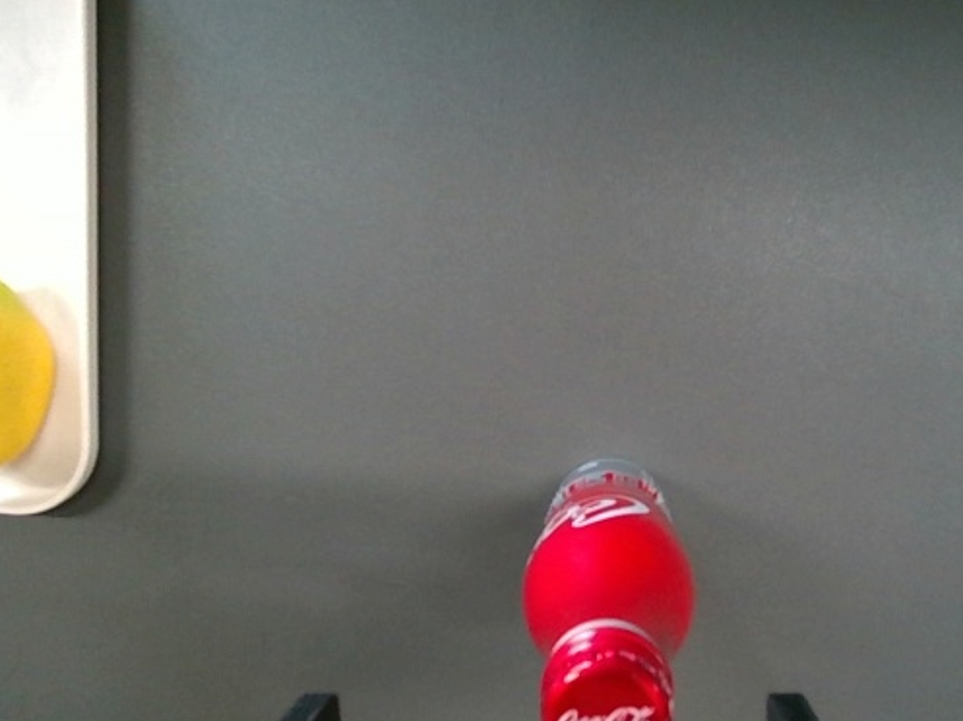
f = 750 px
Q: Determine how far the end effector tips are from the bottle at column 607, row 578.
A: 4.2cm
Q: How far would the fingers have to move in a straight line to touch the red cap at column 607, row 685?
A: 1.8cm
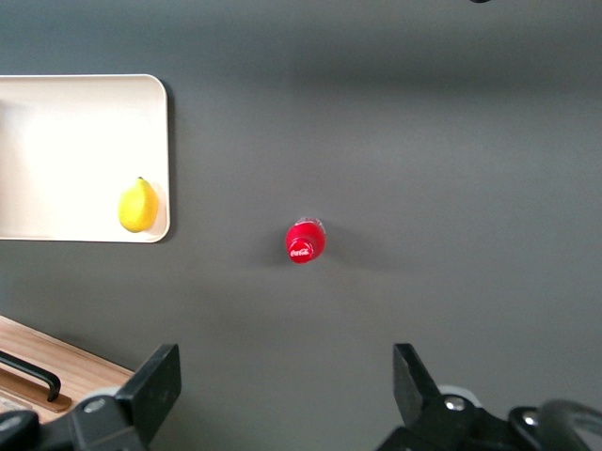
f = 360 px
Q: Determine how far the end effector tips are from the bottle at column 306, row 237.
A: 26.0cm
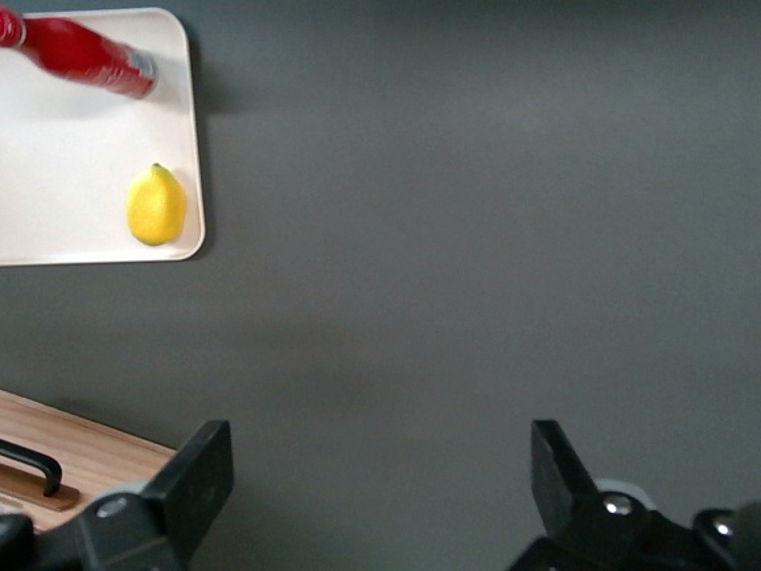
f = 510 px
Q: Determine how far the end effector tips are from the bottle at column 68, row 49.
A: 43.9cm
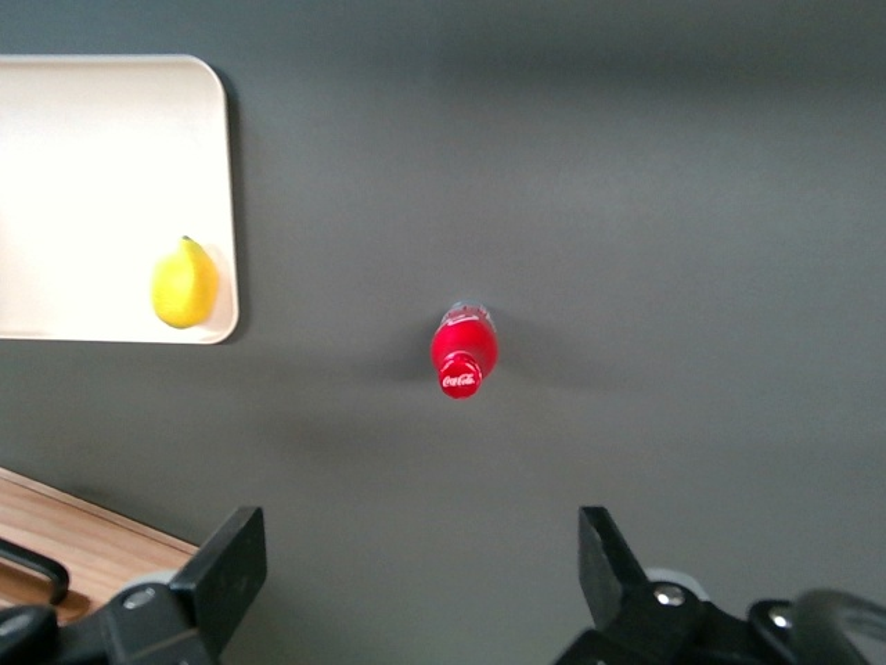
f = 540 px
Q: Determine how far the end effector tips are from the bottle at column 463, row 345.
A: 21.4cm
